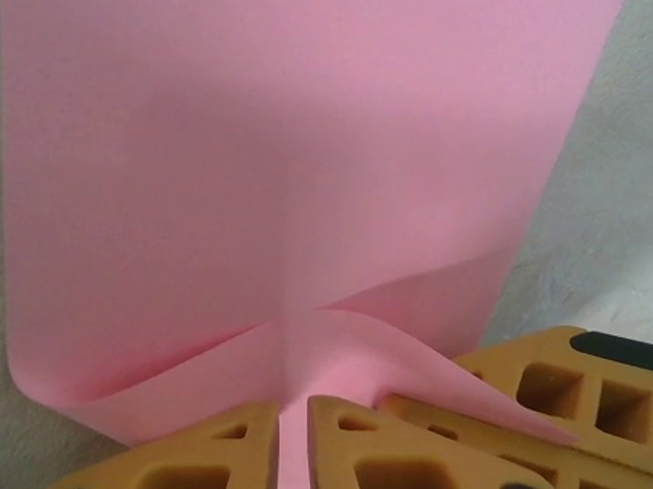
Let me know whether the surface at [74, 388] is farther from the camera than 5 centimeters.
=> yes
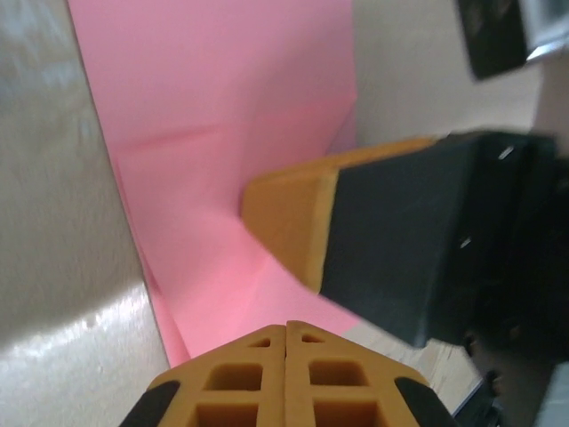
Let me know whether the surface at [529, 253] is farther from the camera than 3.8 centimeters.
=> yes
